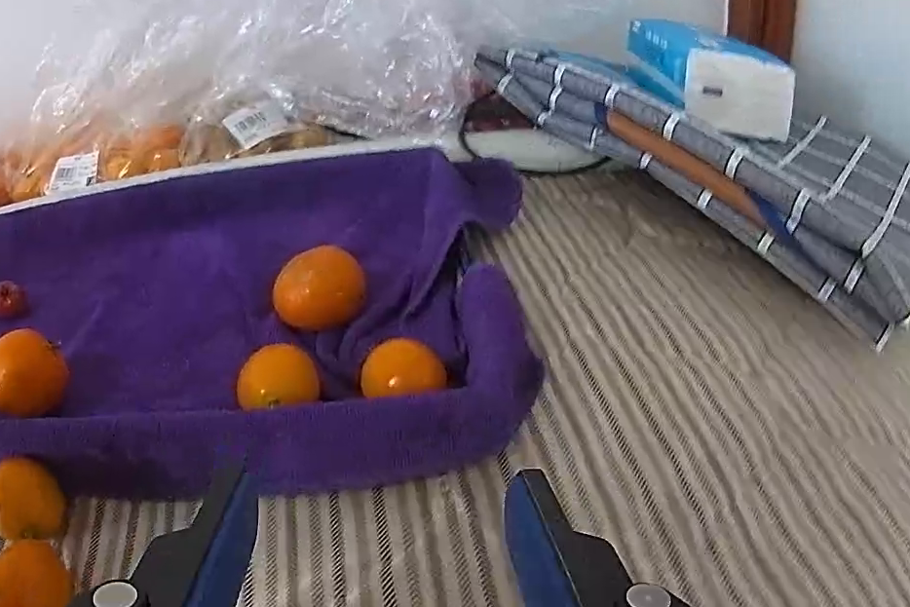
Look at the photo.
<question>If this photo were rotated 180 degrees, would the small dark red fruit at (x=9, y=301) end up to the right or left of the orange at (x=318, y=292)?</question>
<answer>right</answer>
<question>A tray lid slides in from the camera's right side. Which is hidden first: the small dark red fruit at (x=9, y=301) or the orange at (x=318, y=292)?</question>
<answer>the orange</answer>
